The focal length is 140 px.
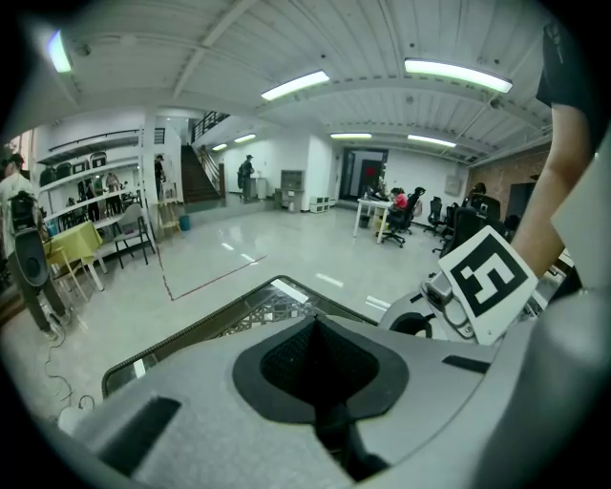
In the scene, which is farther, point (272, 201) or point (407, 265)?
point (272, 201)

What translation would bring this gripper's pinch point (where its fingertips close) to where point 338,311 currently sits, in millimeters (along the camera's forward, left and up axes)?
(279, -66, -138)

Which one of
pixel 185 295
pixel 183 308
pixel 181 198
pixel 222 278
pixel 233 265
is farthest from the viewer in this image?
pixel 181 198

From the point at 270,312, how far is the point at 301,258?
5.142 feet

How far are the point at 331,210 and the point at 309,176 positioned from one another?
5.202 feet

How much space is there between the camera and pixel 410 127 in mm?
2773

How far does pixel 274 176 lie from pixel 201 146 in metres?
3.642

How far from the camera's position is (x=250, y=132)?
412.5 cm

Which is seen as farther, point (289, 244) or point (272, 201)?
point (272, 201)

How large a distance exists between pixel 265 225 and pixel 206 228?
50.20 inches

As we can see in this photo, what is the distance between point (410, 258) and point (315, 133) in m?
4.157

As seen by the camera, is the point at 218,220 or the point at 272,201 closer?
the point at 218,220

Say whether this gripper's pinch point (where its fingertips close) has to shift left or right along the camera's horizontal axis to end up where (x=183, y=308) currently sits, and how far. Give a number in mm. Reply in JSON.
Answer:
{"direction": "left", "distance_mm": 1098}

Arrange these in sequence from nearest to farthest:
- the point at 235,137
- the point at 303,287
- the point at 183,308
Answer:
1. the point at 303,287
2. the point at 183,308
3. the point at 235,137

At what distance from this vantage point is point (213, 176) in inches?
180.76

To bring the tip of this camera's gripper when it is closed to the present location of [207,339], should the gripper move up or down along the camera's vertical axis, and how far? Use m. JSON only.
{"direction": "down", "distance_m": 0.168}

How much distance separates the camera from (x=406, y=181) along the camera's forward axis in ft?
15.175

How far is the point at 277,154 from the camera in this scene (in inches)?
164.56

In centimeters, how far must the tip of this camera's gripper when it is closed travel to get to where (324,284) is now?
143.2

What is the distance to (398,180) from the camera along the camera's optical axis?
4.774 metres

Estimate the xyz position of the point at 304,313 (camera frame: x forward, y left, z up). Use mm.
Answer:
(376, 23, -190)

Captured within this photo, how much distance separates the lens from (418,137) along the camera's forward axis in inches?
100.86

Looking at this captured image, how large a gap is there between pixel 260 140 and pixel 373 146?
13.441ft

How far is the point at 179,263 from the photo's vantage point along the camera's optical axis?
1471 mm

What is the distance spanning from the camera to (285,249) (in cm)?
211.8

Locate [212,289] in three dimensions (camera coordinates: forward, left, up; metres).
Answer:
(1.194, 0.958, -0.432)

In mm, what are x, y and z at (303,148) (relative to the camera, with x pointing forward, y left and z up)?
(3776, 273, 2827)
